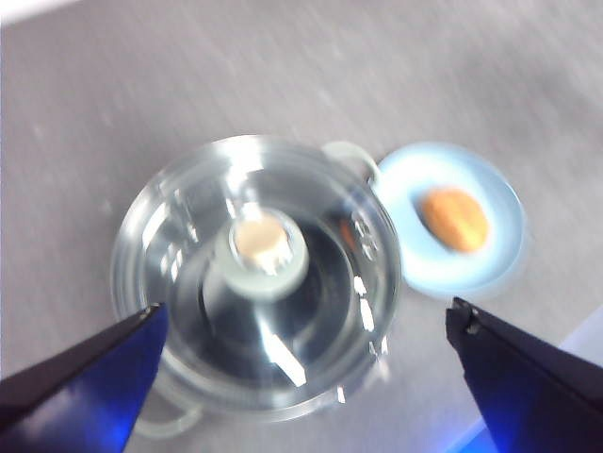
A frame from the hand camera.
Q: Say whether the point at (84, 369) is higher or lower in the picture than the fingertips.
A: In the picture, the point at (84, 369) appears lower than the fingertips.
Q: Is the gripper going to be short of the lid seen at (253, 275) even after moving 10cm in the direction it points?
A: Yes.
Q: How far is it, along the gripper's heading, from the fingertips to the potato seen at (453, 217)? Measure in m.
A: Close to 0.355m.
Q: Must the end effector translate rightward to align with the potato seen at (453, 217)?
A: Yes.
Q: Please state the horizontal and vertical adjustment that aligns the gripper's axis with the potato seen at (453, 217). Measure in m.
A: You'd move 0.168m to the right and 0.092m down.
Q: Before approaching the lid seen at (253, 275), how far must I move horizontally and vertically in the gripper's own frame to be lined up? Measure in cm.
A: It's 4.1cm to the left and 7.3cm down.
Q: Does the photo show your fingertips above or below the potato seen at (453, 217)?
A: In the photo, the fingertips are below the potato seen at (453, 217).
